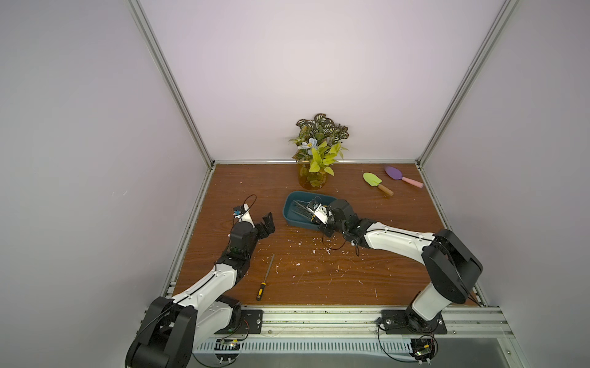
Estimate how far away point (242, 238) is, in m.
0.649
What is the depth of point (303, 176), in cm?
114.3
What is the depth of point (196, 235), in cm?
97.4
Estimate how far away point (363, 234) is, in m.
0.633
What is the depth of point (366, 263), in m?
0.887
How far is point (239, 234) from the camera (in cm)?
64.9
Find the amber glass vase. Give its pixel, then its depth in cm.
(312, 181), 112.2 cm
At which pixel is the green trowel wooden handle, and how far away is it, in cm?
(372, 179), 116.1 cm
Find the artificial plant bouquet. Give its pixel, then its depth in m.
(319, 144), 0.987 m
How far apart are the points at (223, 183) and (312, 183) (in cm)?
46.9
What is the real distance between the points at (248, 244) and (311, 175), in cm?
52.7
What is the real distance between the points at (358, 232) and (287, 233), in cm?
40.0
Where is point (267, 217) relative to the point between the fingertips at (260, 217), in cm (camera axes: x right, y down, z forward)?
4.0, -1.4, -8.8
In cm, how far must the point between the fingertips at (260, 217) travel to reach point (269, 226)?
10.1
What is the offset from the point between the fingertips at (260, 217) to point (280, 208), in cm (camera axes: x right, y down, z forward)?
6.7, -2.7, 9.1
